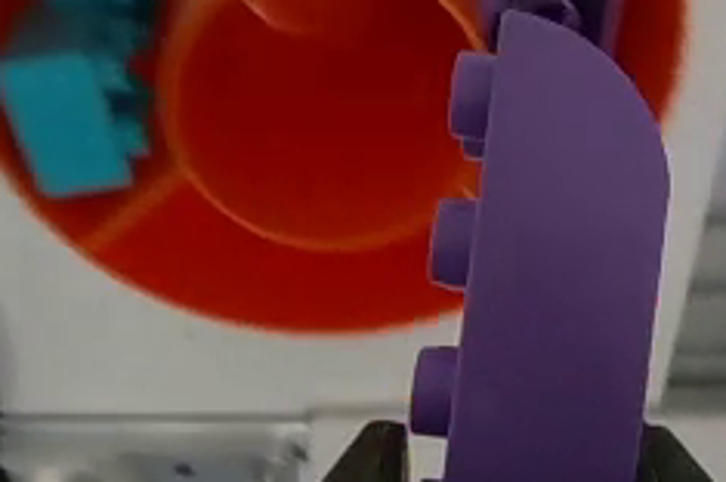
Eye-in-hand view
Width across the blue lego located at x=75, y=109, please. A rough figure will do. 3 centimetres.
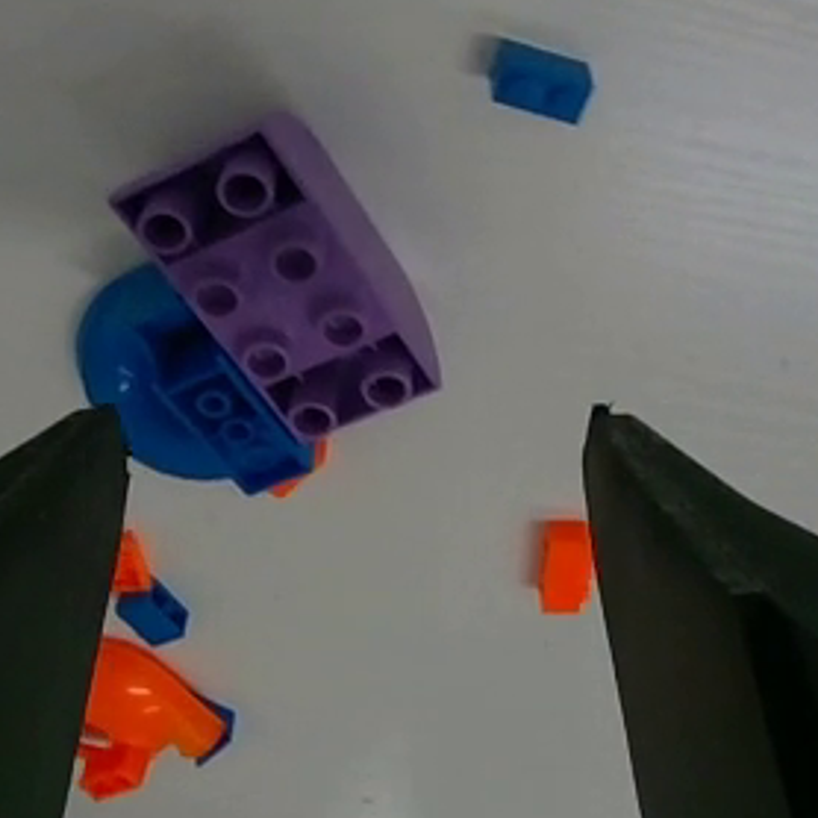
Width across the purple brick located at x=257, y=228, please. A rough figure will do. 3 centimetres.
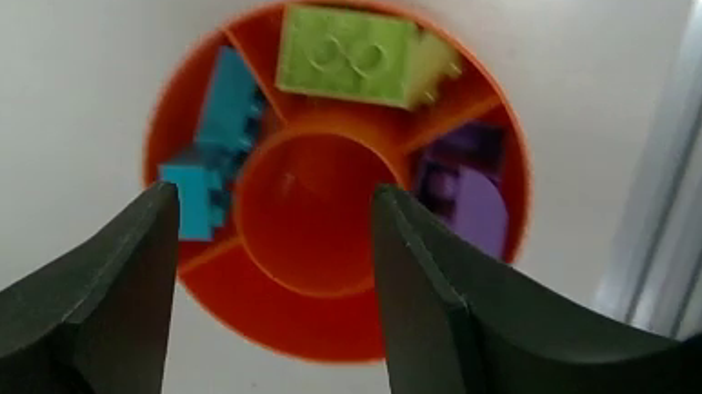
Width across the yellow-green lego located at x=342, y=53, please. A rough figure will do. 3 centimetres.
